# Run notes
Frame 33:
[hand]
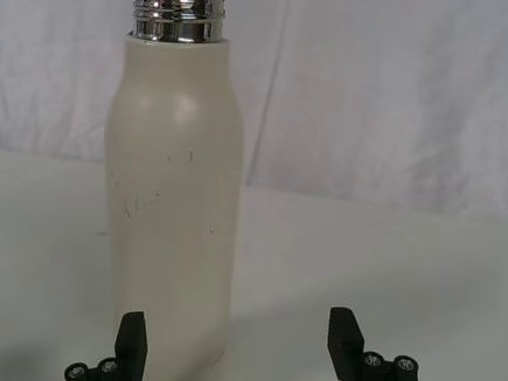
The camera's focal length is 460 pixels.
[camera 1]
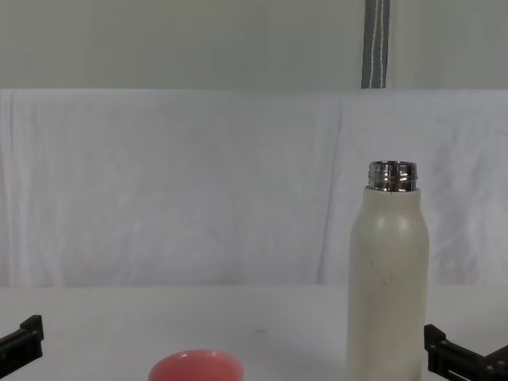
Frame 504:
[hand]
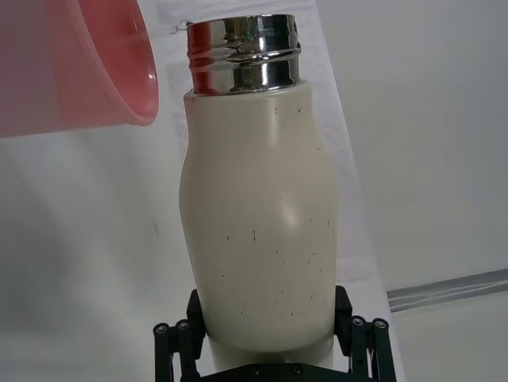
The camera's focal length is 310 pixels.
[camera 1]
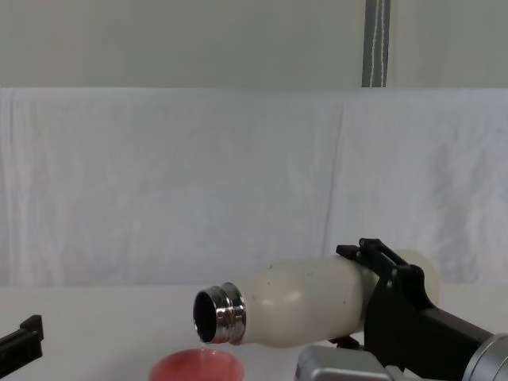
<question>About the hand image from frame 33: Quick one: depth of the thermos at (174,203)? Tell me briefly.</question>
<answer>I'd say 19.5 centimetres.</answer>
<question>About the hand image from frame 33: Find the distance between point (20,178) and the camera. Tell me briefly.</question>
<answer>Around 55.5 centimetres.</answer>
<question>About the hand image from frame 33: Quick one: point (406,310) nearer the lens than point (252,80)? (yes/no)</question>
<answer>yes</answer>
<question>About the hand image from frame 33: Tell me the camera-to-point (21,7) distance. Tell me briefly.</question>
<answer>About 58.6 centimetres.</answer>
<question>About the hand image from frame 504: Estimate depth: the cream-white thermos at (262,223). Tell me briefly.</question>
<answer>The depth is 11.9 centimetres.</answer>
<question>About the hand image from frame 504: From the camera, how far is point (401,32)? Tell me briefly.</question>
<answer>Looks like 71.1 centimetres.</answer>
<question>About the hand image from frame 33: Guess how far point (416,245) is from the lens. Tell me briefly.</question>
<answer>That's 48.3 centimetres.</answer>
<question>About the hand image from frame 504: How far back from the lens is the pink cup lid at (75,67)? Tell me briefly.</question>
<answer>The camera is 8.7 centimetres from the pink cup lid at (75,67).</answer>
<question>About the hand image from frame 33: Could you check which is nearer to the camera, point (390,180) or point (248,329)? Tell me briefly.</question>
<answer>It looks like point (248,329) is nearer.</answer>
